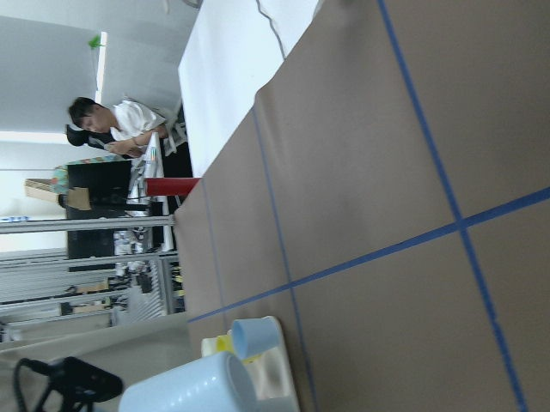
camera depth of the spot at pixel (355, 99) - 57 centimeters.
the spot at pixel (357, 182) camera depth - 58 centimeters.
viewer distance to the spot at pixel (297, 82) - 71 centimeters.
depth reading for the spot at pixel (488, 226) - 40 centimeters.
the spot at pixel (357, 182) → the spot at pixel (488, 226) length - 21 centimeters.
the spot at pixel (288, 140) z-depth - 75 centimeters.
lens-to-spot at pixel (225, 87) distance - 129 centimeters.
